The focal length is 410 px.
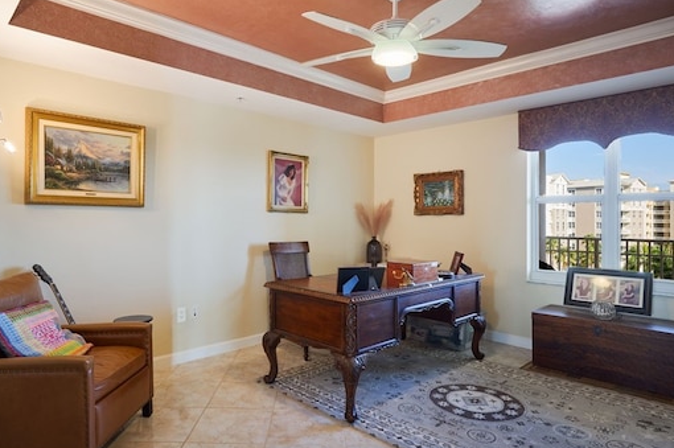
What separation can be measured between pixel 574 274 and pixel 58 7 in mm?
4219

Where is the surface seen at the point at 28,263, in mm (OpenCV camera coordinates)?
(-2079, 267, 2595)

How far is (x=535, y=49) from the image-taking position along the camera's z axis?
3247 mm

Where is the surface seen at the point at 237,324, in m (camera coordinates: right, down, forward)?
(-0.95, 0.94, 3.78)

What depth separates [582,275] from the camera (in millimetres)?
3584

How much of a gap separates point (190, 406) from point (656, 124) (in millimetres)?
3998

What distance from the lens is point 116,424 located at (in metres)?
2.06

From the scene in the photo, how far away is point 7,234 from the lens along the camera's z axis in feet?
8.22

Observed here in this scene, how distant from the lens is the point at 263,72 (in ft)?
10.7

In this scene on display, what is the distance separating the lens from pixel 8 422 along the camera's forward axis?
5.81 feet

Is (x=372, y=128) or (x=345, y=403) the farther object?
(x=372, y=128)

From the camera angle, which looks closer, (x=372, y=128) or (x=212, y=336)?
(x=212, y=336)

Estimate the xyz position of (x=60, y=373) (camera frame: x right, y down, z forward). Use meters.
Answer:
(-1.26, 0.68, 1.78)

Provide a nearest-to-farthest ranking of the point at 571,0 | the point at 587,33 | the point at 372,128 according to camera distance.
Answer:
the point at 571,0, the point at 587,33, the point at 372,128

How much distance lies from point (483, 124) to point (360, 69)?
4.88 ft

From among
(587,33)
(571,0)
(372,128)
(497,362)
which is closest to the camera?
(571,0)

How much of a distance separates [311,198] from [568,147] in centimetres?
252

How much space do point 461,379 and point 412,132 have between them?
279 centimetres

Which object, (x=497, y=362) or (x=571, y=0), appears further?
(x=497, y=362)

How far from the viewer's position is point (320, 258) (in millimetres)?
4507

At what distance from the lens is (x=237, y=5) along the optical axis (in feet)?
8.07

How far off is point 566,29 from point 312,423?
3.10m

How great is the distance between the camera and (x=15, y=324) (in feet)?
6.45
